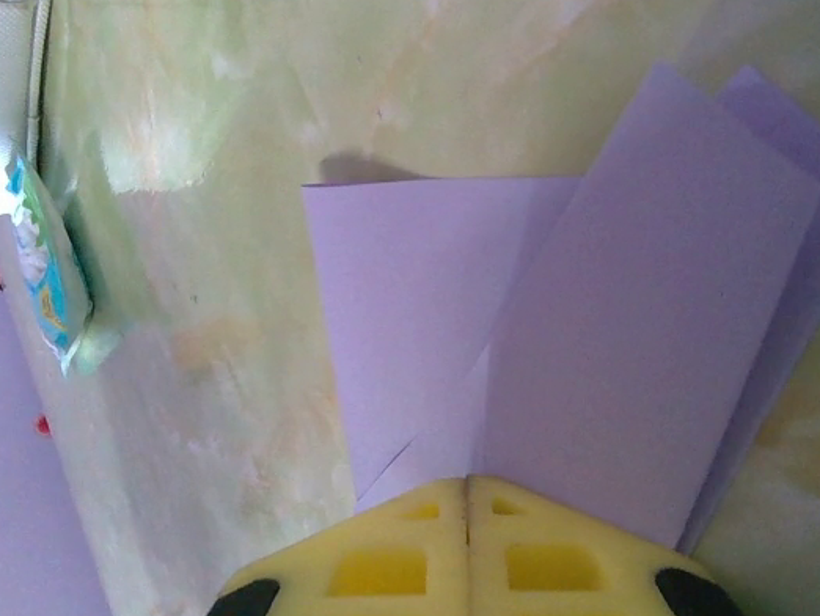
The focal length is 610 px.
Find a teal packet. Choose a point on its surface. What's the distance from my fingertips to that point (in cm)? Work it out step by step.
Where the fingertips would meet: at (466, 506), depth ≈ 9.3 cm
Teal packet: at (51, 269), depth ≈ 25.0 cm
Forward = object depth - fingertip depth = 25.0 - 9.3 = 15.7 cm
Right of the fingertips ≈ -16.8 cm
Down from the fingertips ≈ -3.5 cm
Distance = √(forward² + right² + down²) = √(15.7² + (-16.8)² + (-3.5)²) = 23.3 cm
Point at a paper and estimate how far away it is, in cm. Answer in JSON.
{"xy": [564, 337], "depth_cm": 7.3}
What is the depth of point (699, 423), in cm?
6.2
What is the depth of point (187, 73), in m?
0.14
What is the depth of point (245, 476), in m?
0.18
